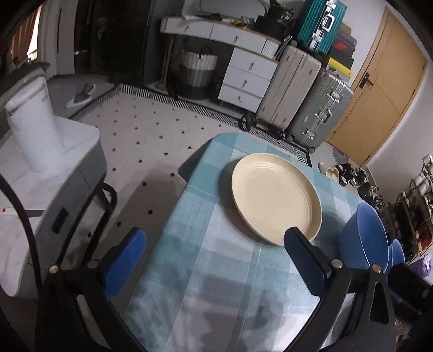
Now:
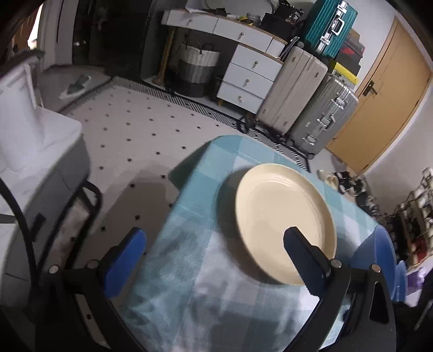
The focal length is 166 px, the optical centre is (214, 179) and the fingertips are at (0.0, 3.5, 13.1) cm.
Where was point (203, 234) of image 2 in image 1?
[208, 206]
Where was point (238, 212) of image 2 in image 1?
[233, 189]
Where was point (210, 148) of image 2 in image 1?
[211, 144]
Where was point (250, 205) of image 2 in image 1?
[244, 184]
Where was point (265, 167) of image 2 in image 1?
[256, 155]
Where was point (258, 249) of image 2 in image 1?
[252, 217]
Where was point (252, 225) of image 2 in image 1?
[246, 199]
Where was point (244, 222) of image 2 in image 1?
[239, 196]
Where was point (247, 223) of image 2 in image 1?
[242, 197]
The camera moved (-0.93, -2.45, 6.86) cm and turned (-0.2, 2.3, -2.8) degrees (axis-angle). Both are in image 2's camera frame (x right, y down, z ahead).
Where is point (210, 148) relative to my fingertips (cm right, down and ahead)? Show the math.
Match in image 1: (211, 144)
Lens distortion: small
Without the rotation = (211, 144) rotated by (0.2, -2.3, 2.8) degrees = (206, 143)
Disparity in y = 143 - 148 = -5 px, too small to triangulate
Depth by eye ≈ 27.6 cm
Right of the camera = (x - centre x) · depth / focal length = (210 - 214) · 27.6 / 166 = -0.7 cm
Down from the camera = (y - centre y) · depth / focal length = (148 - 179) · 27.6 / 166 = -5.2 cm
From the fingertips = (right, down, depth) - fingertips = (-0.7, -5.2, 27.6) - (0.0, 3.5, 13.1) = (-0.7, -8.7, 14.5) cm
Is that point where the fingertips would close? no
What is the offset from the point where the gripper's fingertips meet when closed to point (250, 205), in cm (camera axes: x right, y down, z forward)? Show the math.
Match in image 1: (244, 184)
Lens distortion: small
Without the rotation = (244, 184) rotated by (0.2, -2.3, 2.8) degrees = (237, 185)
Disparity in y = 185 - 205 = -20 px
Pixels from centre = 185 - 179 = 6 px
Depth = (focal length · move down - pixels from centre · move ahead) / disparity = (166 · (-2.45) - 6 · 6.86) / (-20) = (-406.7 - 41.16) / (-20) = -447.86 / (-20) = 22.4 cm
Right of the camera = (x - centre x) · depth / focal length = (250 - 214) · 22.4 / 166 = 4.9 cm
Down from the camera = (y - centre y) · depth / focal length = (205 - 179) · 22.4 / 166 = 3.5 cm
From the fingertips = (right, down, depth) - fingertips = (4.9, 3.5, 22.4) - (0.0, 3.5, 13.1) = (4.9, 0.0, 9.3) cm
Is that point where the fingertips would close? no
